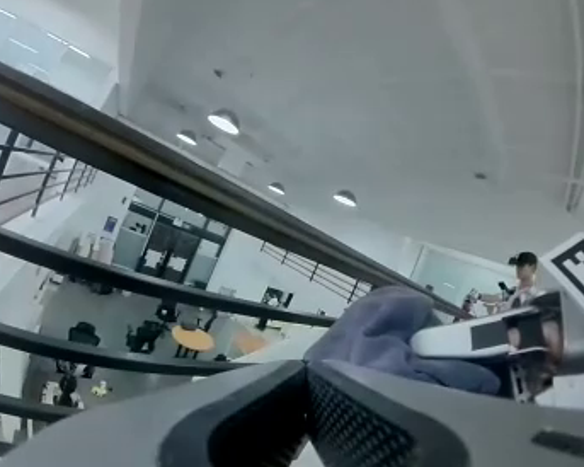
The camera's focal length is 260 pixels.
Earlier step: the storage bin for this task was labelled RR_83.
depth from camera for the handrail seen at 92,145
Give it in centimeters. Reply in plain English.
34.0 centimetres, roughly.
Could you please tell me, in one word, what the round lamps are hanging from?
Ceiling
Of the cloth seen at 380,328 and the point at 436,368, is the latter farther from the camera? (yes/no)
no
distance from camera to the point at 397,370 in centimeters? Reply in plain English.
Maybe 17.2 centimetres.
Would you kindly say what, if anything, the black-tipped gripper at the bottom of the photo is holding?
The gripper at the bottom doesn't appear to be holding anything.
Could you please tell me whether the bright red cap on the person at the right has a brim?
The cap is black, not red, and it has a brim.
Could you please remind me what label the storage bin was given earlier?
It was labelled RR_83.
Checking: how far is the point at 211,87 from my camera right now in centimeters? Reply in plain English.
The point at 211,87 sits about 452.9 centimetres away.
